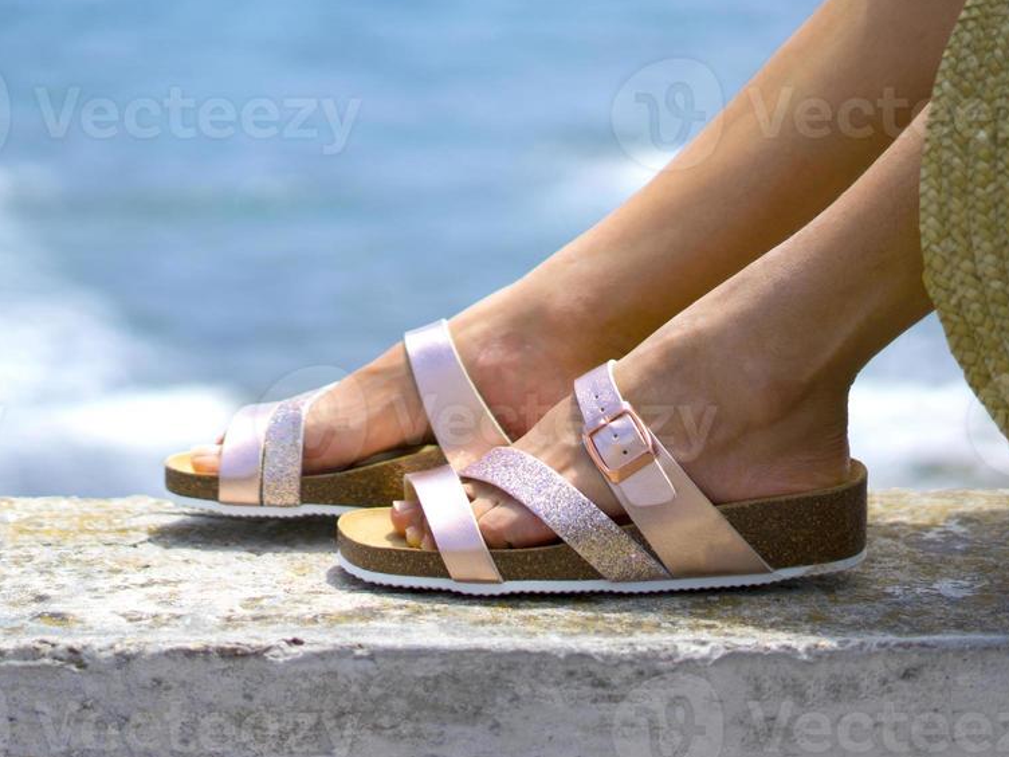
Query: Could you tell me whether the sandal at pixel <601, 544> would fit into a gap 0.48 ft wide?
(a) No
(b) Yes
Result: (b) Yes
Query: What's the camera's distance to the white sole at pixel <593, 581>?
(a) 2 ft
(b) 4 ft
(c) 1 ft
Result: (b) 4 ft
